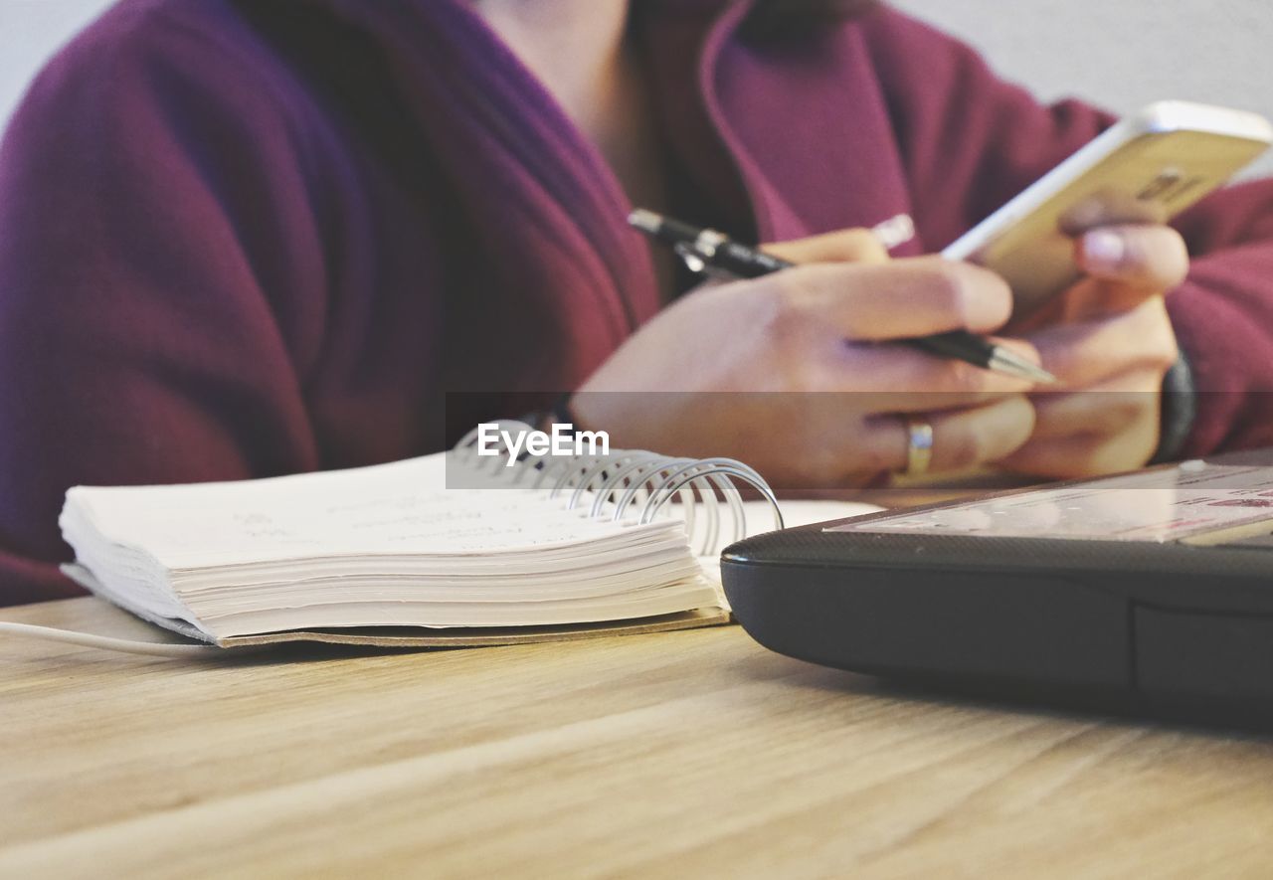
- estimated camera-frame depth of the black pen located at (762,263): 22.2 inches.
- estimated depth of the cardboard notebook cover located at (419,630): 13.1 inches.
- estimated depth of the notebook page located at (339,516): 15.0 inches.
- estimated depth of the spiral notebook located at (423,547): 13.0 inches.
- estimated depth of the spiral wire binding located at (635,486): 14.2 inches.
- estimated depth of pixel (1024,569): 10.3 inches.
